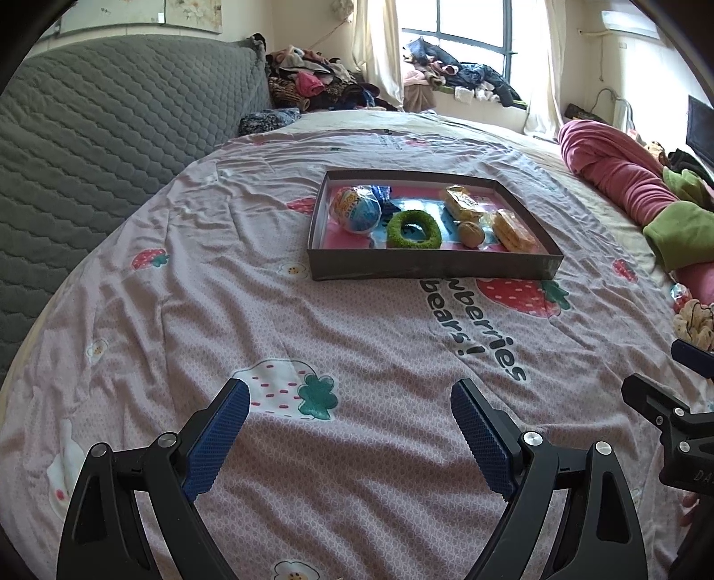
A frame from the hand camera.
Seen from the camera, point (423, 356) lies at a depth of 20.6 centimeters.
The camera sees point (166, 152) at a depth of 56.3 centimeters.
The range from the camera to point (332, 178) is 42.2 centimeters.
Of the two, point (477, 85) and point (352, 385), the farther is point (477, 85).
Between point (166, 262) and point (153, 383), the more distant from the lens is point (166, 262).
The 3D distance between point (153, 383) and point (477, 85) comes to 313.0 centimeters.
